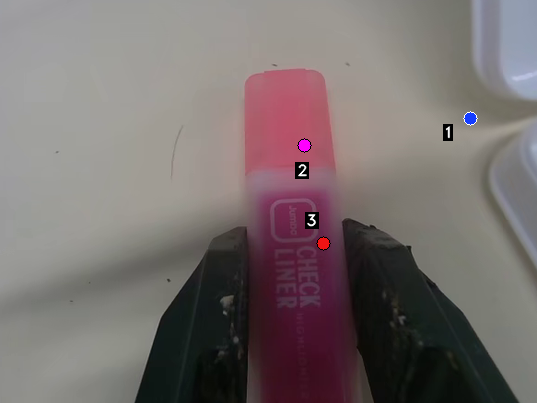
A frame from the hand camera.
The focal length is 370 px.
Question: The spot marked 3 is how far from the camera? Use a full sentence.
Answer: The spot marked 3 has a depth from the camera of 0.084 meters.

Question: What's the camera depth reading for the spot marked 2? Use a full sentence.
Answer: The spot marked 2 appears at a camera distance of 0.096 meters.

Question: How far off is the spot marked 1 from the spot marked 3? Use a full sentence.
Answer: The spot marked 3 and the spot marked 1 sit about 0.064 meters from each other.

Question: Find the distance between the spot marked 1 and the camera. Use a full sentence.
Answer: From where the picture was taken, the spot marked 1 is about 0.108 meters away.

